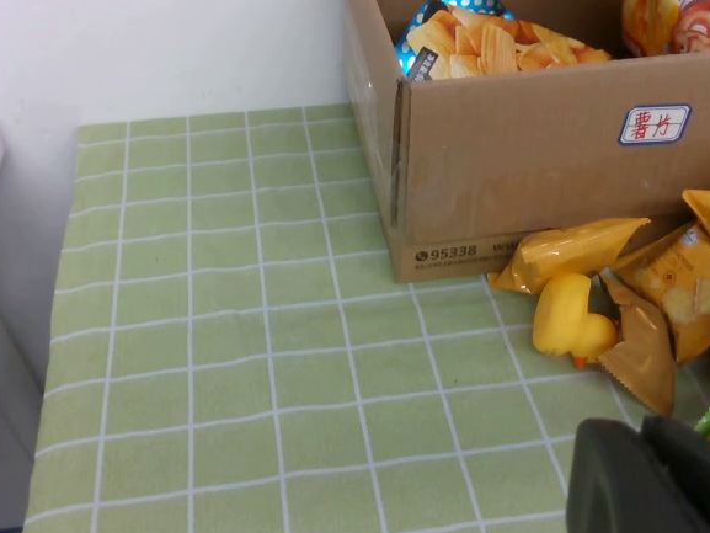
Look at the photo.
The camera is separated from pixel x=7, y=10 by 55.3 cm.
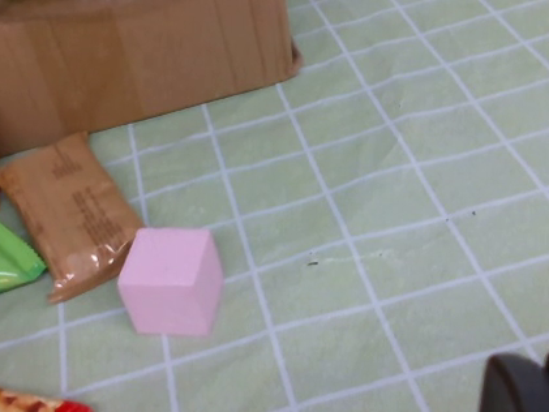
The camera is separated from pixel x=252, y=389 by 34.6 cm.
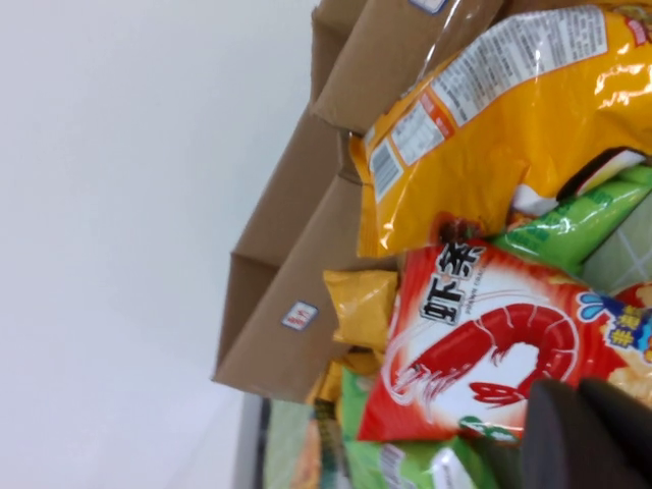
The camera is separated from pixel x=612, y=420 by 9.7 cm.
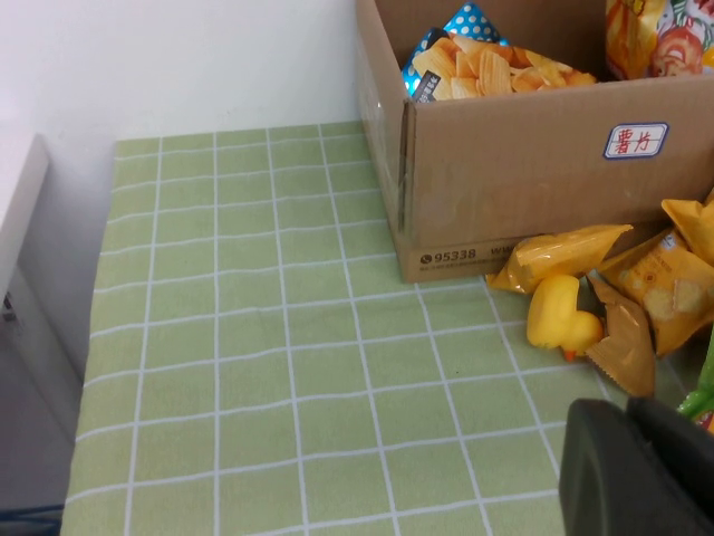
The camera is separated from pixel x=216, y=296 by 49.0 cm.
